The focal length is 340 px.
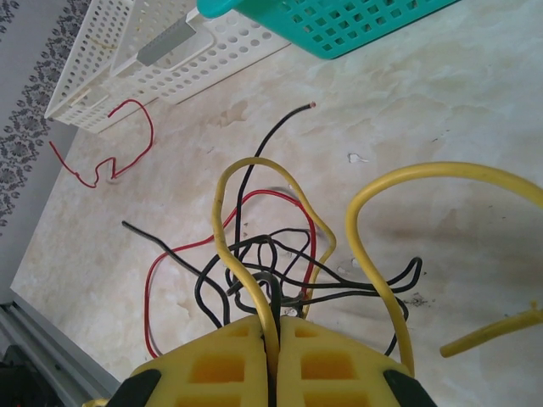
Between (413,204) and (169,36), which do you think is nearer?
(413,204)

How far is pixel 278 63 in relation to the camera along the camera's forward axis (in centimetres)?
32.1

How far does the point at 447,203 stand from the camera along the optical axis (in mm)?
180

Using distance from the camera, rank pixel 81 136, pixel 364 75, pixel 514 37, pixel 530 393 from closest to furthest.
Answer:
pixel 530 393, pixel 514 37, pixel 364 75, pixel 81 136

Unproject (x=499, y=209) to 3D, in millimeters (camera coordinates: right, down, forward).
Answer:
(112, 1, 163)

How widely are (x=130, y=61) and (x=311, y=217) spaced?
262 millimetres

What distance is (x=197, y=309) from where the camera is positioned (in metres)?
0.275

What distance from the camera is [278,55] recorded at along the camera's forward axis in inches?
12.82

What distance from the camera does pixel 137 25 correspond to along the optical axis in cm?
41.0

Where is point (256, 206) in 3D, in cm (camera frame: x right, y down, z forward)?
(-1.2, -0.1, 27.3)

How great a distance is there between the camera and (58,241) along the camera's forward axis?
538 mm

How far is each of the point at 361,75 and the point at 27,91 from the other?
72.9 centimetres

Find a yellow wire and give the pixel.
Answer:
(226,253)

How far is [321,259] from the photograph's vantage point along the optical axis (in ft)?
0.706

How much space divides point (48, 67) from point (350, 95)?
0.739 m

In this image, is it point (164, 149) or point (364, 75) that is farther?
point (164, 149)

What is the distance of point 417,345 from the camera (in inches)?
6.51

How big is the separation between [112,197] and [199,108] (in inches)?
7.32
